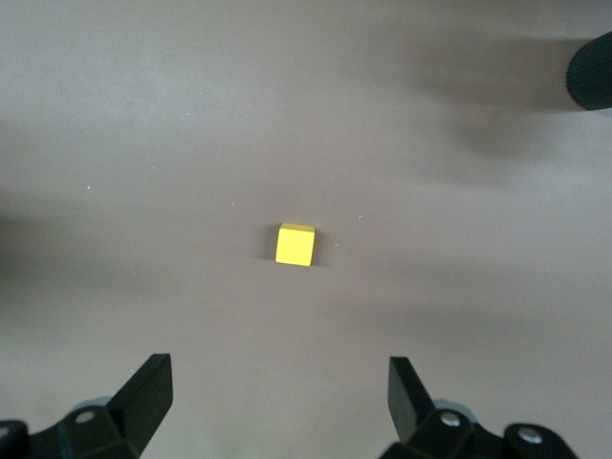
Prompt: Tool tip moves 7 inches along its heading. Still short of the yellow block at (296, 238) afterwards?
Response: Yes

Prompt: Vertical misalignment, gripper frame, to the yellow block at (296, 238): how much and which way?
Response: Up 0.4 inches

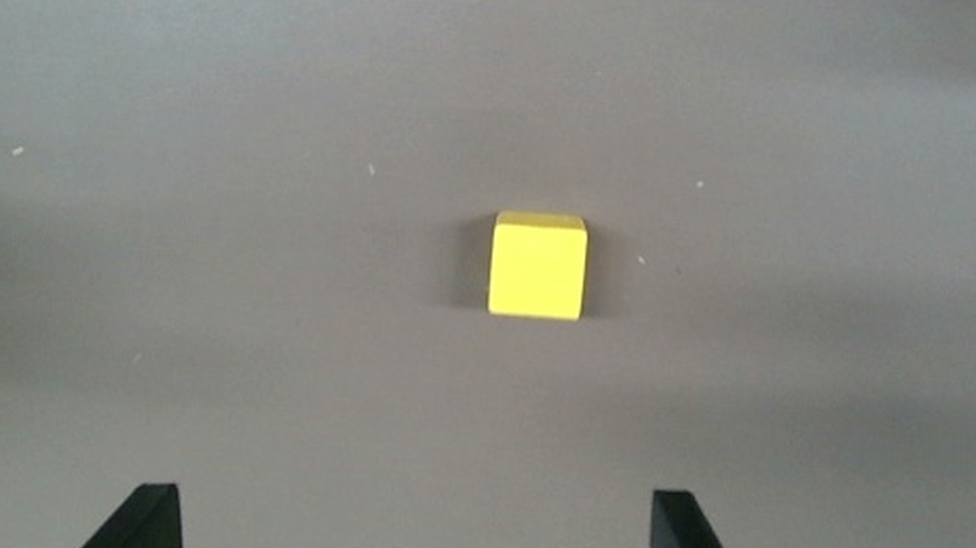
Prompt: Tool tip moves 5 inches along its heading. Still short of the yellow block at (538, 261) afterwards?
Response: Yes

Prompt: Vertical misalignment, gripper frame, to the yellow block at (538, 261): how much and which way?
Response: Up 0.3 inches

